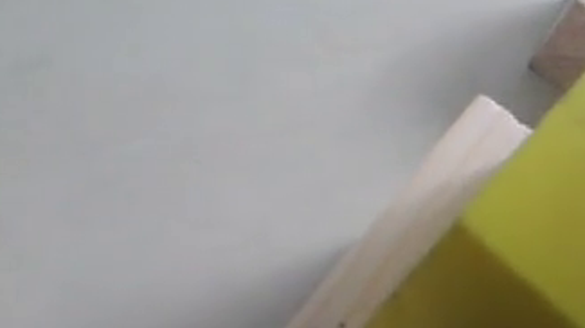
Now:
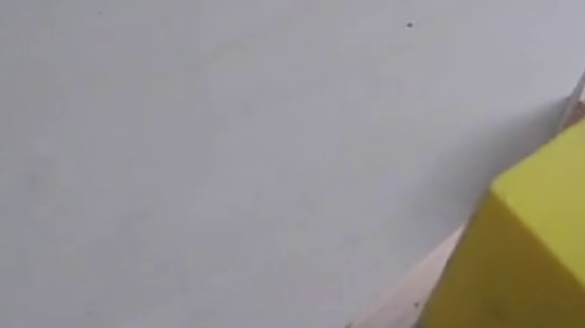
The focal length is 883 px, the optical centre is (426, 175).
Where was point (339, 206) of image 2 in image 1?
[280, 85]
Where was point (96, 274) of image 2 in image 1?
out of view
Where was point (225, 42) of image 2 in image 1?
out of view
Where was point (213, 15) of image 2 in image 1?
out of view
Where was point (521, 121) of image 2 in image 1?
[506, 19]
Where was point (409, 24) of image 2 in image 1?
out of view
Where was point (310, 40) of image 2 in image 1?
out of view
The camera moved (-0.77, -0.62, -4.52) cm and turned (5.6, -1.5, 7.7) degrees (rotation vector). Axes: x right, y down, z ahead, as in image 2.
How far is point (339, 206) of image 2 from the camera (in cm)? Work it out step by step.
Same point in image 1: (280, 85)
Lens distortion: small
Corrected for the turn = (280, 85) rotated by (-5.6, 1.5, -7.7) degrees = (299, 190)
Shift in x = 299 - 339 = -40 px
Pixels from centre = 299 - 426 = -127 px
Depth = (focal length × move right - pixels from centre × move ahead) / shift = (883 × (-0.77) - (-127) × (-4.52)) / (-40) = (-679.91 - 574.04) / (-40) = -1253.95 / (-40) = 31.3 cm
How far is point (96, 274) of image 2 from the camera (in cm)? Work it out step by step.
Same point in image 1: out of view, so can't triangulate
Depth by eye ≈ 28.3 cm
